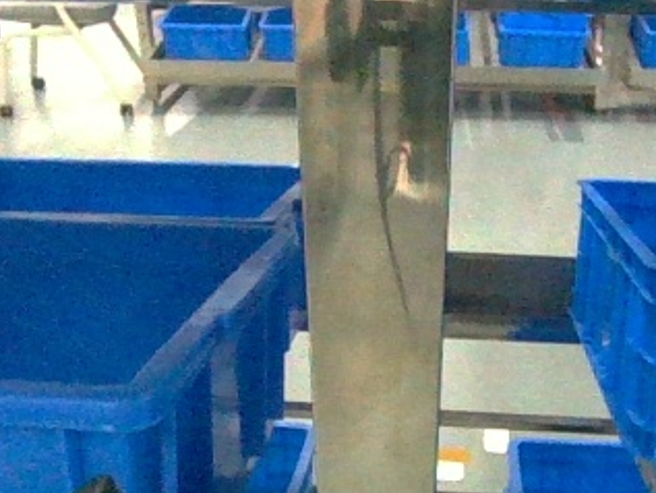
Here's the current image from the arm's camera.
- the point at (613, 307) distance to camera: 28.7 inches
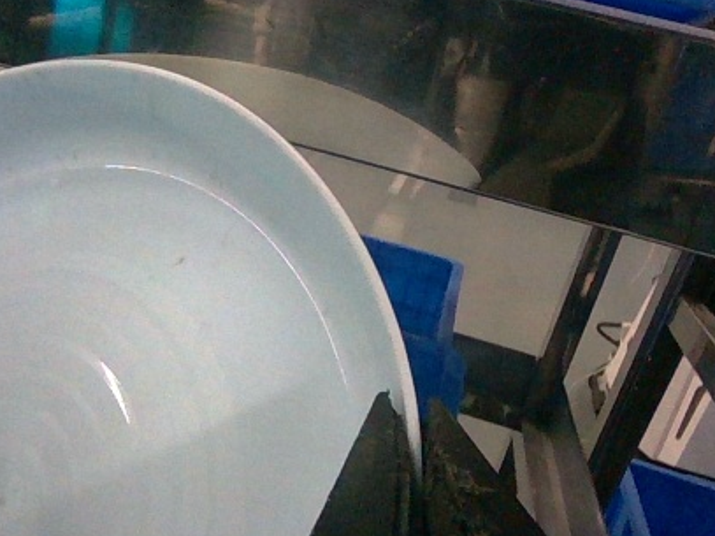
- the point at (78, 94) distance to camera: 5.5 inches
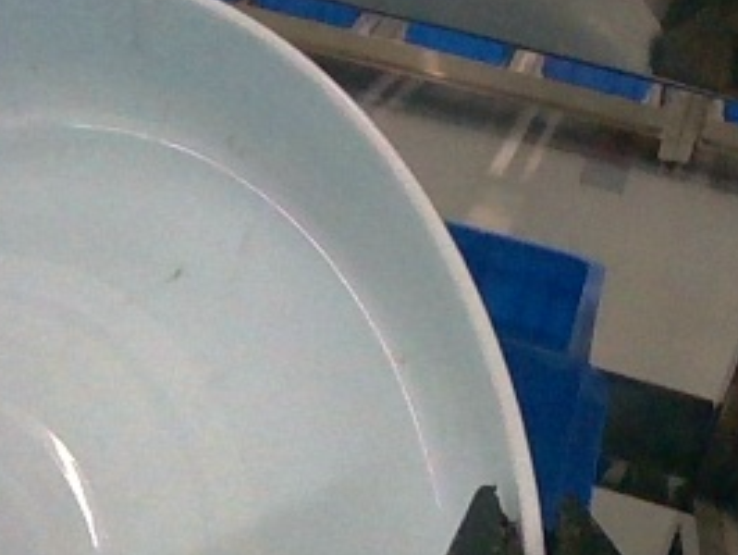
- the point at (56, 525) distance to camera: 5.2 inches
